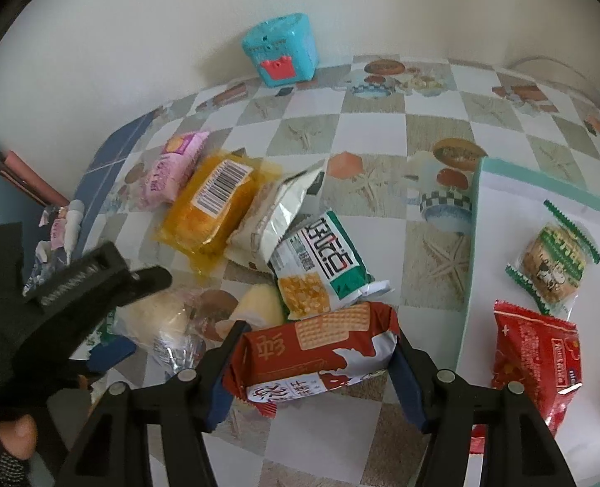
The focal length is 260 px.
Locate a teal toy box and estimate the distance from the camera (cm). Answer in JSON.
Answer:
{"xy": [282, 49], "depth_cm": 24.1}

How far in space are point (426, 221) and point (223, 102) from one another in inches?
13.16

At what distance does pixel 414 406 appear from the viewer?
62 millimetres

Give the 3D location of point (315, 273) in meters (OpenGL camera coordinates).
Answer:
(0.009, -0.017, -0.144)

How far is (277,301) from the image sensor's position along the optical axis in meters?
0.151

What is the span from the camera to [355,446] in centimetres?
11.6

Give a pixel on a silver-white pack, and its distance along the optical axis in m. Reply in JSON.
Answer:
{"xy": [276, 215], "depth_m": 0.156}

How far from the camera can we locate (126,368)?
190 millimetres

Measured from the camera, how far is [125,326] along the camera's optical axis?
16.1 centimetres

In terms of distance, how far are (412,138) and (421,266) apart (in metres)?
0.121

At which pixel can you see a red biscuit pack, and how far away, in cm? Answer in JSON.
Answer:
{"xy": [317, 352], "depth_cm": 9.2}

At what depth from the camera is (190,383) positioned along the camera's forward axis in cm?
6.8

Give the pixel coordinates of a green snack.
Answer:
(554,265)

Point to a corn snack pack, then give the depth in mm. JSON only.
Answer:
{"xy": [325, 260], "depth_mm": 146}

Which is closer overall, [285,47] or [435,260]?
[435,260]

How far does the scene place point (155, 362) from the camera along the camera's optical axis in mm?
183

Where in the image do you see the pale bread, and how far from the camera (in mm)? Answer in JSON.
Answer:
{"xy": [151, 323], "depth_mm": 156}

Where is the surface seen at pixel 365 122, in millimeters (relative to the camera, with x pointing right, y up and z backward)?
(62, 119, -223)

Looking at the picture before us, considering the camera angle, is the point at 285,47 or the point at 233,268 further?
the point at 285,47

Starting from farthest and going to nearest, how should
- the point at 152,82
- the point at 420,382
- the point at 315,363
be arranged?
the point at 152,82 → the point at 315,363 → the point at 420,382

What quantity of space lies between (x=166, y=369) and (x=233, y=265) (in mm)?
109

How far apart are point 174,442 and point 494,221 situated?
8.16 inches

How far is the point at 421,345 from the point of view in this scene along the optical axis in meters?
0.132
